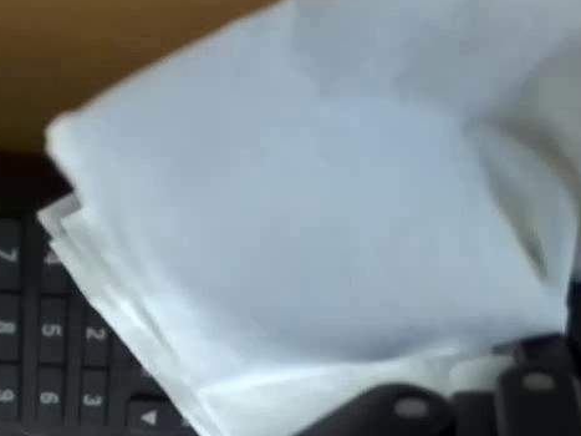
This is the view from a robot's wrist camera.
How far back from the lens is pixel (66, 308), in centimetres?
16.9 cm.
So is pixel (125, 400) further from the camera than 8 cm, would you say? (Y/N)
Y
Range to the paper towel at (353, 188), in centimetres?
Roughly 15.6 cm.
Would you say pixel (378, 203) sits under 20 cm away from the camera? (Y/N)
Y
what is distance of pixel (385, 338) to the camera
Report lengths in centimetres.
I'd say 15.7 cm.
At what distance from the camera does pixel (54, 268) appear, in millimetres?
Roughly 167 mm.
